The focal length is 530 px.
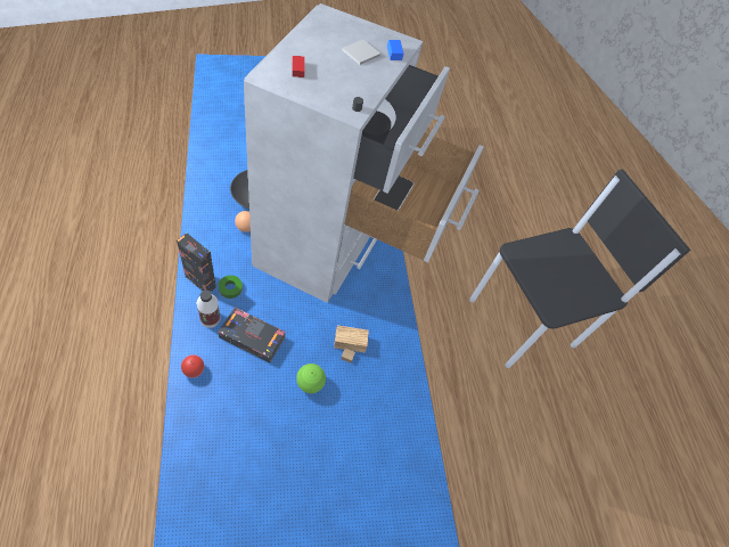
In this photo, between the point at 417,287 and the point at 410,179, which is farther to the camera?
the point at 417,287

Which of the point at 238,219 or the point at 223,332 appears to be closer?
the point at 223,332

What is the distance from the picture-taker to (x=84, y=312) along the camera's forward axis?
244.8 centimetres

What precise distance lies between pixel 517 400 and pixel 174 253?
6.055 feet

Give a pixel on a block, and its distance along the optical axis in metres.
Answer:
(351,339), 1.489 metres

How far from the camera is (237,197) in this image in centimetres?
173.0

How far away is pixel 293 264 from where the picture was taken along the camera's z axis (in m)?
1.510

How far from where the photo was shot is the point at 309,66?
43.85 inches

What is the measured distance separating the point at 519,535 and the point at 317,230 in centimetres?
165.6

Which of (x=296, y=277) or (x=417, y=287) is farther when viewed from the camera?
(x=417, y=287)

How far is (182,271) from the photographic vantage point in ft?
5.152

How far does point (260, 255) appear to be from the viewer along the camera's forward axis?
5.089 ft

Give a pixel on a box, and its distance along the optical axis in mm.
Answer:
(252, 334), 1453 mm

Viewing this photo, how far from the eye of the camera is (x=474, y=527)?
87.32 inches

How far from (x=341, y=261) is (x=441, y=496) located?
645mm

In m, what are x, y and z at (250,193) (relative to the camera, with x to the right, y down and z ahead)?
(-0.293, -0.205, 1.338)

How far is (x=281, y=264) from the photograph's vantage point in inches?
60.51

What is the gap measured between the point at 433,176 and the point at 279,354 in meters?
0.647

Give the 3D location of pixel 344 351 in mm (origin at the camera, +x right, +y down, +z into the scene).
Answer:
(-57, 219, 1491)
